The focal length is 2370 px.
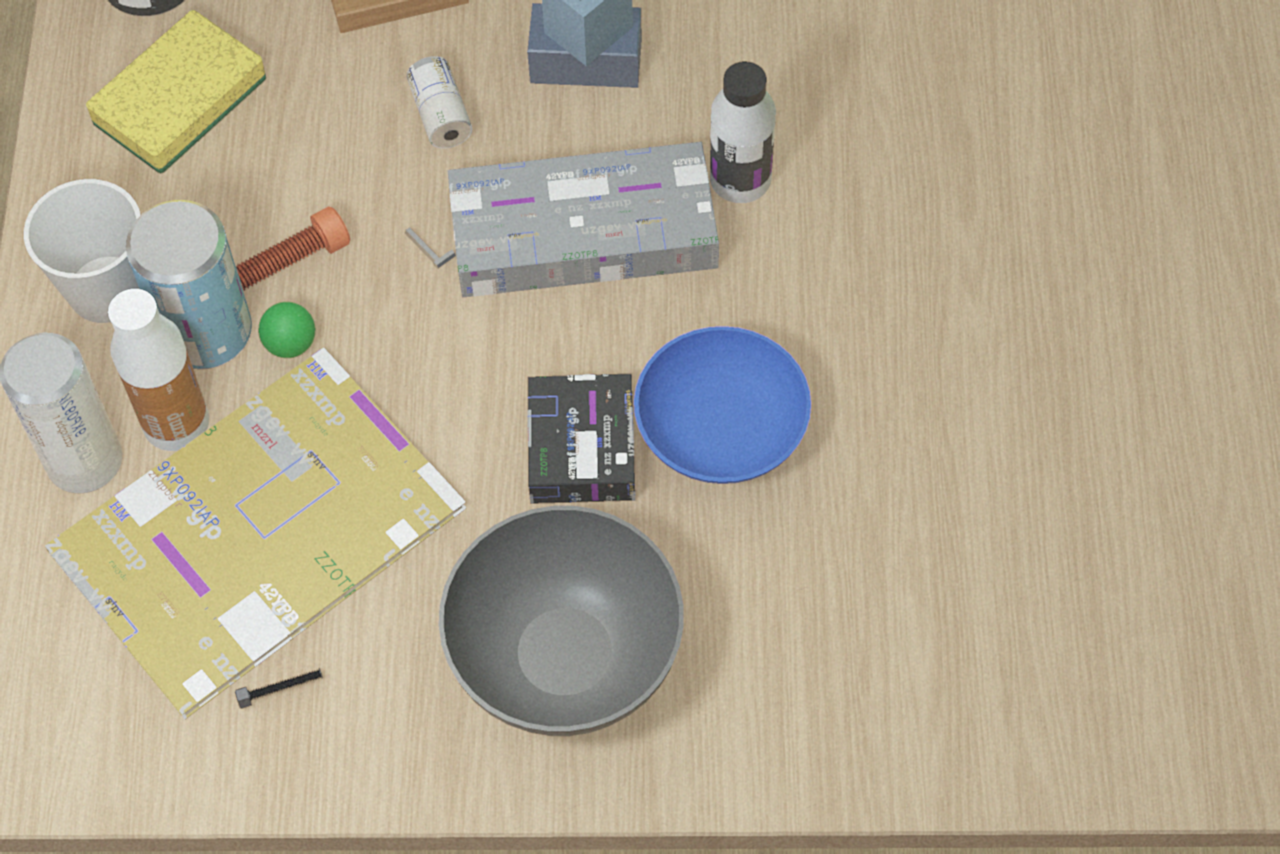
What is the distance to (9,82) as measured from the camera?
277.3 centimetres

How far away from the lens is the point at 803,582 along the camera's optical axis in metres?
1.58

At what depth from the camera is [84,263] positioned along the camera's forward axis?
1.70m

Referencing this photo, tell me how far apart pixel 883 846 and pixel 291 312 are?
541 millimetres

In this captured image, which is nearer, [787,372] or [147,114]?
[787,372]

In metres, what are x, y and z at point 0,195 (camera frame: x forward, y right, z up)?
(2.698, -0.727, 0.263)

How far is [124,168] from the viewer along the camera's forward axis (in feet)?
5.73

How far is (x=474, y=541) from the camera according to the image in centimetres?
153.0

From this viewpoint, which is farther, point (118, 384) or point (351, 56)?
point (351, 56)

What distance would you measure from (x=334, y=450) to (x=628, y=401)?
0.20m

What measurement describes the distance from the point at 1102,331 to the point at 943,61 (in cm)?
25.5

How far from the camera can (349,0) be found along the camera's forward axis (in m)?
1.79

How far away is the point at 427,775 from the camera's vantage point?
1521 mm

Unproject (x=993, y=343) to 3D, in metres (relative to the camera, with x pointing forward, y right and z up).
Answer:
(1.667, 0.248, 0.059)

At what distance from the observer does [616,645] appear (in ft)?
5.11

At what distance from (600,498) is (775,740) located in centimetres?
20.6

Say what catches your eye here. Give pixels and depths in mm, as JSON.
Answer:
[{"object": "can", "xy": [191, 279], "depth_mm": 1561}]

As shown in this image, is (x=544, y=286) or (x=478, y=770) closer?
(x=478, y=770)
